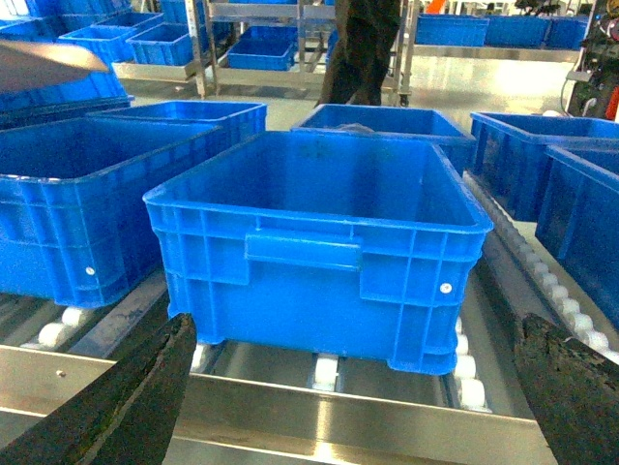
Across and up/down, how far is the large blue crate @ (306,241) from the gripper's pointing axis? left 1.9 cm and down 9.7 cm
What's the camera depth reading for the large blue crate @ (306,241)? 33.2 cm
